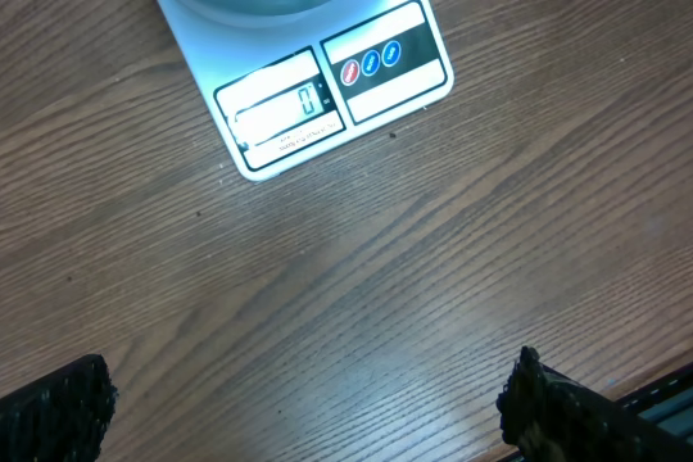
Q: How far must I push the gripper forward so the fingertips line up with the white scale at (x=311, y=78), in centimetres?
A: About 20 cm
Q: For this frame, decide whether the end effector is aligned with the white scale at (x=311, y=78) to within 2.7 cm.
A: No
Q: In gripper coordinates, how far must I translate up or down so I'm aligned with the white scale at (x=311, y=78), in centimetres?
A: Up 4 cm
